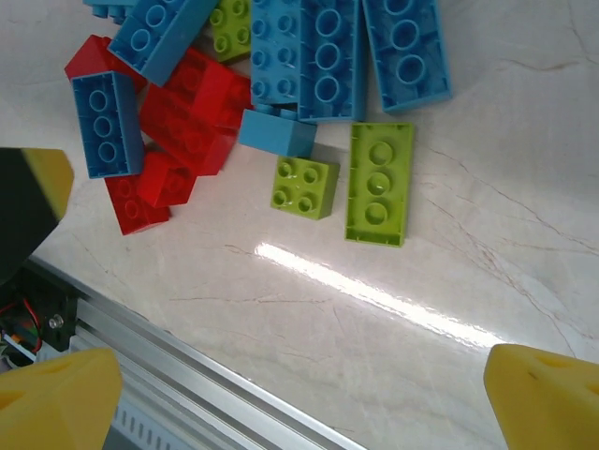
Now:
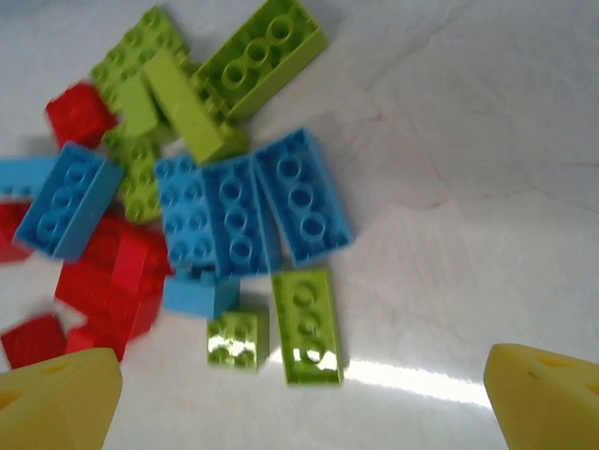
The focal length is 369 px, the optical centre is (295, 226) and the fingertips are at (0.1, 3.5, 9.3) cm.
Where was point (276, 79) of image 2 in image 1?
out of view
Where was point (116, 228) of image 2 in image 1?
[203, 59]
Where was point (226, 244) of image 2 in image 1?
[312, 82]
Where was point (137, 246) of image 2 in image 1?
[221, 75]
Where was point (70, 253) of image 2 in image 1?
[157, 73]
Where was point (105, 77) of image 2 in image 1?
out of view
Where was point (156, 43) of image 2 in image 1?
out of view
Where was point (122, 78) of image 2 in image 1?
out of view
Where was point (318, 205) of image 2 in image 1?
[421, 49]
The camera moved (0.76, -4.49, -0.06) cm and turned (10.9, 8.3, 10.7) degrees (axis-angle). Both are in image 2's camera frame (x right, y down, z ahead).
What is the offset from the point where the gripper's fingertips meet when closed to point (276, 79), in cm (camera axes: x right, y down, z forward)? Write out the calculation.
Match in image 1: out of view, so can't triangulate
Depth by eye: about 19.4 cm
Right of the camera = (x - centre x) * depth / focal length = (276 - 295) * 19.4 / 369 = -1.0 cm
Down from the camera = (y - centre y) * depth / focal length = (79 - 226) * 19.4 / 369 = -7.7 cm
From the fingertips = (right, down, depth) - fingertips = (-1.0, -7.7, 19.4) - (0.1, 3.5, 9.3) = (-1.1, -11.2, 10.1) cm
Would the fingertips close on that exact spot? no
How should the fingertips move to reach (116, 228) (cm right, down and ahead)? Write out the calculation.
Match in image 1: (203, 59)
Lens distortion: small
Corrected for the turn = (203, 59) rotated by (-10.9, -8.3, -10.7) degrees = (128, 155)
Parallax in y = 155 - 228 = -73 px
Pixels from centre = 155 - 226 = -71 px
Depth = (focal length * move down - pixels from centre * move ahead) / parallax = (369 * (-4.49) - (-71) * (-0.06)) / (-73) = (-1656.81 - 4.26) / (-73) = -1661.07 / (-73) = 22.8 cm
Right of the camera = (x - centre x) * depth / focal length = (116 - 295) * 22.8 / 369 = -11.1 cm
Down from the camera = (y - centre y) * depth / focal length = (228 - 226) * 22.8 / 369 = 0.1 cm
From the fingertips = (right, down, depth) - fingertips = (-11.1, 0.1, 22.8) - (0.1, 3.5, 9.3) = (-11.2, -3.4, 13.5) cm
Would the fingertips close on that exact spot? no
